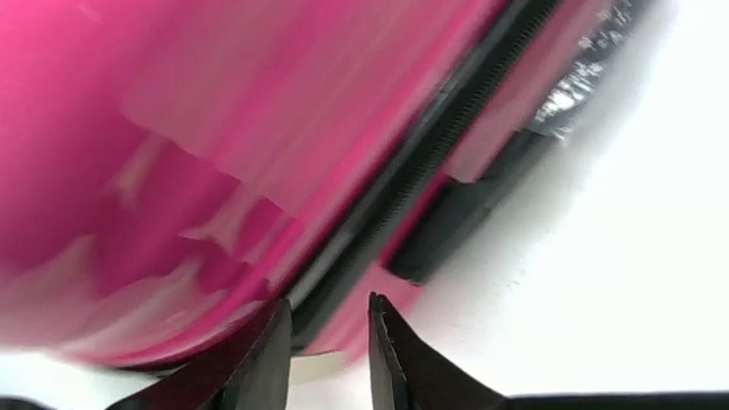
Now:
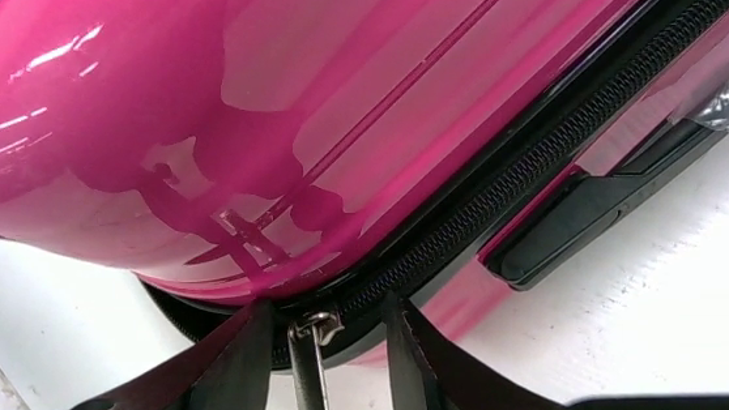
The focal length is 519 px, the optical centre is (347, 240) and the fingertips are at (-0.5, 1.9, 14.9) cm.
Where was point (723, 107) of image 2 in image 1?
[550, 117]
